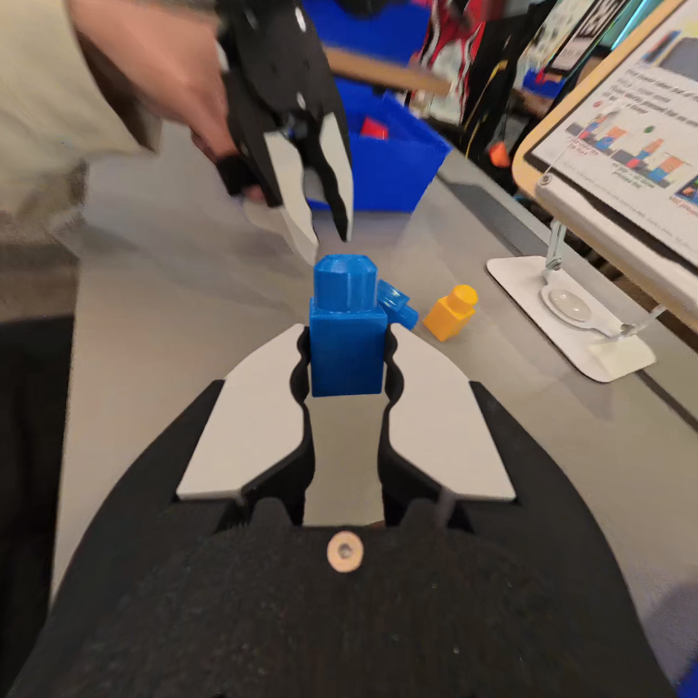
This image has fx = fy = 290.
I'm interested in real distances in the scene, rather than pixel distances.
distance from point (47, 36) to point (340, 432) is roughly 30.5 cm
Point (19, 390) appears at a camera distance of 30.7 cm.
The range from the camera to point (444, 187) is 59.5 cm.
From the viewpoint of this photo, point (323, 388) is 12.8 cm away.
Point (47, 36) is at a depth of 16.9 cm.
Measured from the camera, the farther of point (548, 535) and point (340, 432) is point (340, 432).
